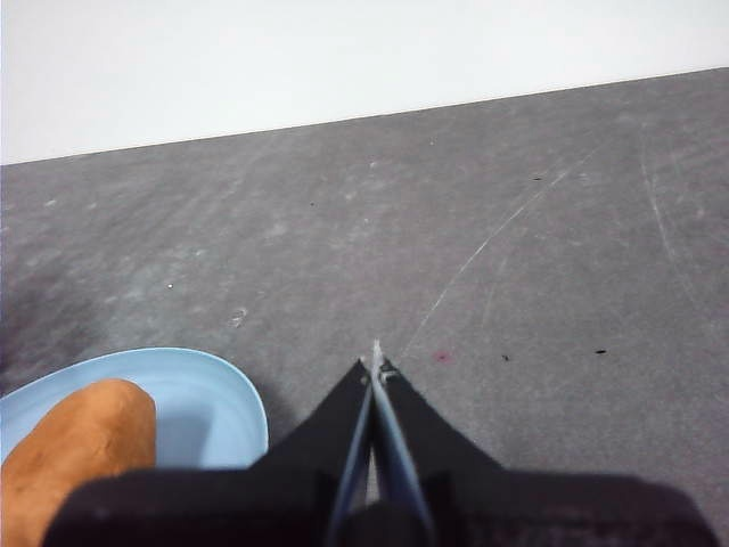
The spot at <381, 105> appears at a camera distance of 75.5 centimetres.
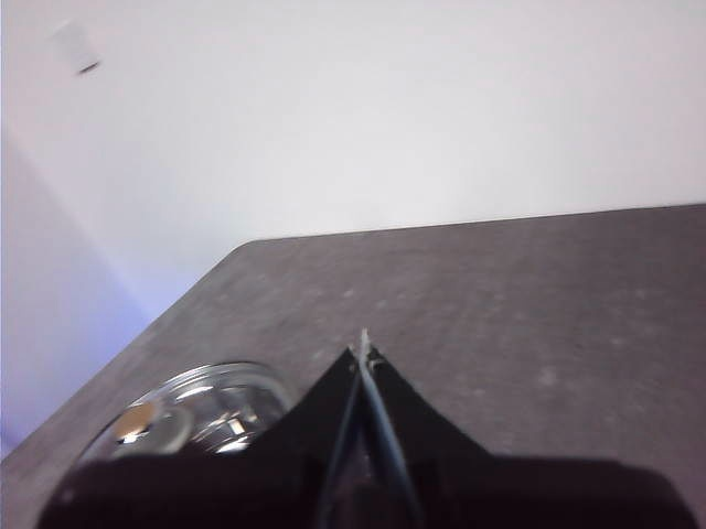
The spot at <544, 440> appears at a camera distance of 47.4 centimetres.
